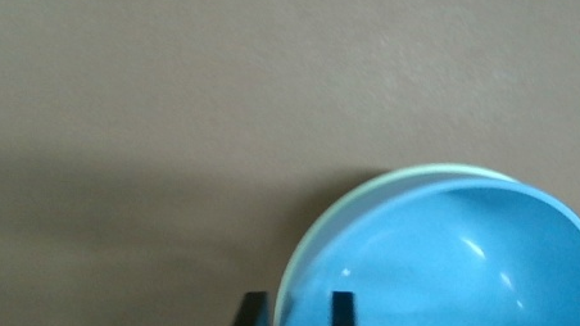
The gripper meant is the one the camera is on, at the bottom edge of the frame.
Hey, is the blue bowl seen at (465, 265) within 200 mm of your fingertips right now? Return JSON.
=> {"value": true}
